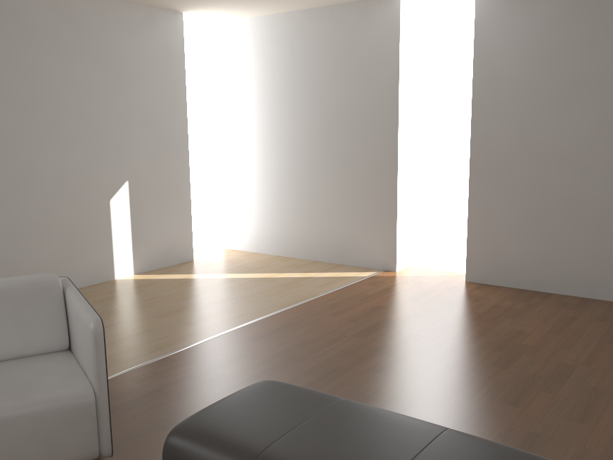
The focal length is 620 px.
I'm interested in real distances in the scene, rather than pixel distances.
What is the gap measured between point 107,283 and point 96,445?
3455mm

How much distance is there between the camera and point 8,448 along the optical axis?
234 cm

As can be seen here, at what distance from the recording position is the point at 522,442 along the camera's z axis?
2812mm

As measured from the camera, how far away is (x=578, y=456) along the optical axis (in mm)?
2699

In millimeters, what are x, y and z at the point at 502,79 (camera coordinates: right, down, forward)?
(1650, -1261, 5324)

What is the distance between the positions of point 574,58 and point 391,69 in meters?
1.60

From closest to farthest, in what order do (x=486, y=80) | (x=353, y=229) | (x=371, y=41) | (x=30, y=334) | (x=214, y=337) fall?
(x=30, y=334) < (x=214, y=337) < (x=486, y=80) < (x=371, y=41) < (x=353, y=229)

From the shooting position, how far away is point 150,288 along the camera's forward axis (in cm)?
558

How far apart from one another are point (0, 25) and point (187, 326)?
279 centimetres

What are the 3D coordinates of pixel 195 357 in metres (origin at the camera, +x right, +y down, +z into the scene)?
(-0.70, 0.80, 3.87)

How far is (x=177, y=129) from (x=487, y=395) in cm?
434

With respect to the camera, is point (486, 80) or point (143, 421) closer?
point (143, 421)

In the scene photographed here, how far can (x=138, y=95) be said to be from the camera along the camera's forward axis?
236 inches

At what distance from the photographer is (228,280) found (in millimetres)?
5873

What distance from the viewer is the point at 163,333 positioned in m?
4.35

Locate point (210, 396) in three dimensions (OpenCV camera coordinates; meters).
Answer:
(-0.51, 0.89, 3.31)

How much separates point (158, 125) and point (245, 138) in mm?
1133

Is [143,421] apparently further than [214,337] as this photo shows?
No

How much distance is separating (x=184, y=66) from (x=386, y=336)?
3.74 m

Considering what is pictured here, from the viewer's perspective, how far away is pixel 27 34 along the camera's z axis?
5.03 m

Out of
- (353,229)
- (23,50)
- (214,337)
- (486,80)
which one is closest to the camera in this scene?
(214,337)

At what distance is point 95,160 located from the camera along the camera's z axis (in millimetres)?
5656

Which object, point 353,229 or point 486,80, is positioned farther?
point 353,229
